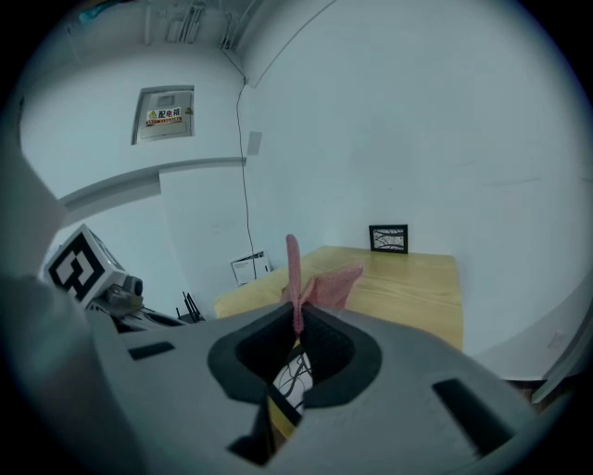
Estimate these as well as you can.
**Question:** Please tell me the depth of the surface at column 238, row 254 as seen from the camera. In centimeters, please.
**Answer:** 103.7

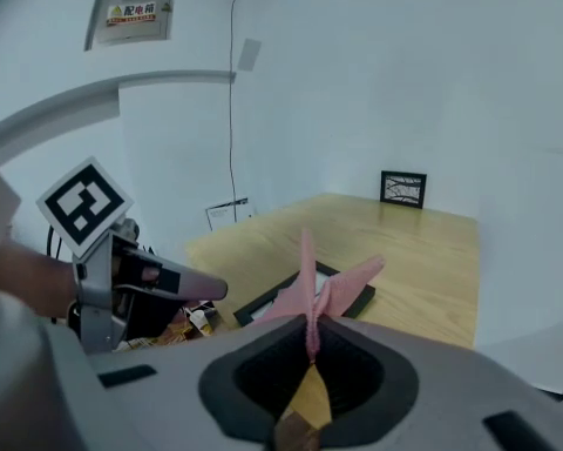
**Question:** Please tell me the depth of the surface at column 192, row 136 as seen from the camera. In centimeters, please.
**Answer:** 91.4

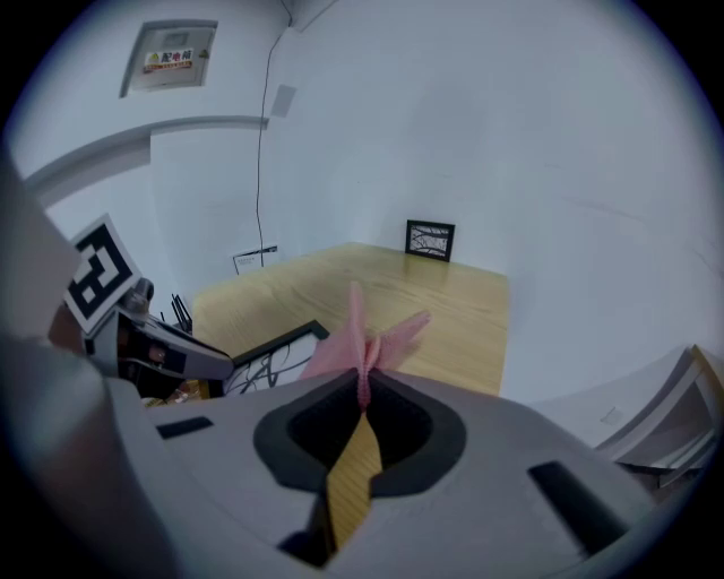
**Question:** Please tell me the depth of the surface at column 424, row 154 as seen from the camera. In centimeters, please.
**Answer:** 39.8

